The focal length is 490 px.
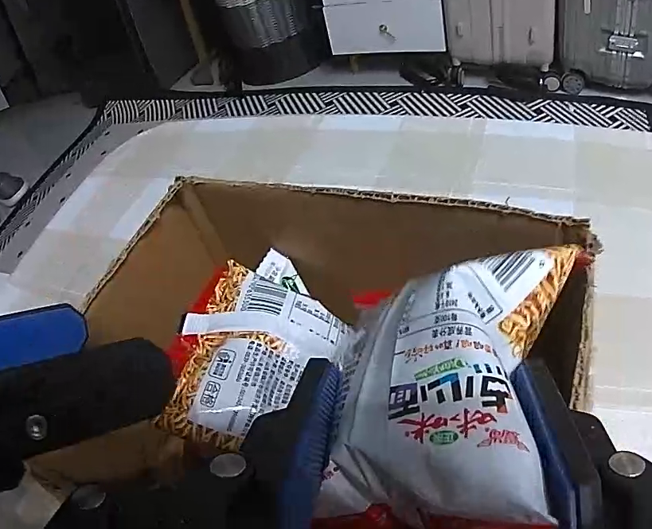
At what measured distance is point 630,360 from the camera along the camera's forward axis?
0.689 ft

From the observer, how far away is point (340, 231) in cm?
20.8

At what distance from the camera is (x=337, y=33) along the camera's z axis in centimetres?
141.3

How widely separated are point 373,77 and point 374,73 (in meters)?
0.03

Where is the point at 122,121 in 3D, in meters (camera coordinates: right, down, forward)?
(-0.817, -0.539, 1.742)

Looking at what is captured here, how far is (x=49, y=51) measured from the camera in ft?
5.94

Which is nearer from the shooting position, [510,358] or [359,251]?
[510,358]

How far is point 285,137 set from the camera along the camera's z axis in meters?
0.40

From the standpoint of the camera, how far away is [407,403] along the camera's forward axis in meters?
0.09

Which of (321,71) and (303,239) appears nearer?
(303,239)

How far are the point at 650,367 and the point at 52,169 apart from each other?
1972 mm

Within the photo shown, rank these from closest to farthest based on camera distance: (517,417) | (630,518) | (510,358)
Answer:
(630,518) < (517,417) < (510,358)

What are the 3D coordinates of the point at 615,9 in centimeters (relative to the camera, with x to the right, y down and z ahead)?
(74.5, -70.0, 101.5)

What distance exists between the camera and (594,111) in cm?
116.6

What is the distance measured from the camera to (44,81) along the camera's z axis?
200.4cm

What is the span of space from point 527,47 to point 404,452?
1448 mm

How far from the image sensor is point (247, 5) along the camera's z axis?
137.7 centimetres

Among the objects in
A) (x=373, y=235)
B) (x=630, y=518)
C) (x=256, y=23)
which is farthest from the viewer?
(x=256, y=23)

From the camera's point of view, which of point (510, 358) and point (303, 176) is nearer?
point (510, 358)

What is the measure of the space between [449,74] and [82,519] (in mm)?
1501

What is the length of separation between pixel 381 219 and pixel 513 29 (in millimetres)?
1309

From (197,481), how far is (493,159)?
318mm

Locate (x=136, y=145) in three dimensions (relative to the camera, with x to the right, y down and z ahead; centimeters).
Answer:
(-20.3, -12.1, 47.6)
